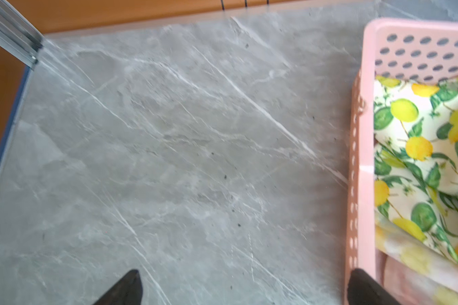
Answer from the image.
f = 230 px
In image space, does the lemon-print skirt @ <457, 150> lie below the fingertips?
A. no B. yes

A.

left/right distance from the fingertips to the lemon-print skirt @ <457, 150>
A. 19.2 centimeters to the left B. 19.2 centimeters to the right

B.

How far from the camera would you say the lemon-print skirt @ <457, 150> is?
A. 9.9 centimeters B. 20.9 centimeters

B.

